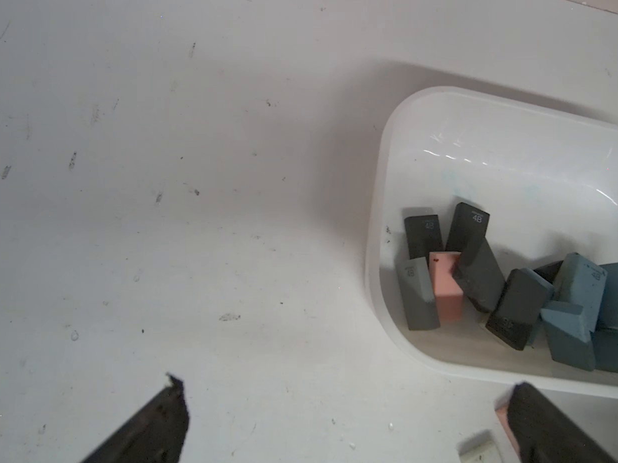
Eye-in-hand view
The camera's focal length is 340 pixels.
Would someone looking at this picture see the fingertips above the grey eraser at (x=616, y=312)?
no
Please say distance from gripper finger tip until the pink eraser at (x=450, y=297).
15.6 cm
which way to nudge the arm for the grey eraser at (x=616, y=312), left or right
right
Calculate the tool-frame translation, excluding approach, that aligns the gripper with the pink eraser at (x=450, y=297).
7.4 cm right; 6.8 cm down
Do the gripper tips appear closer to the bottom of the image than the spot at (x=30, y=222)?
yes
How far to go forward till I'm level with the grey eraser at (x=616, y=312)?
11.7 cm
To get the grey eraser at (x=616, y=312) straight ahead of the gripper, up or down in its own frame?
down
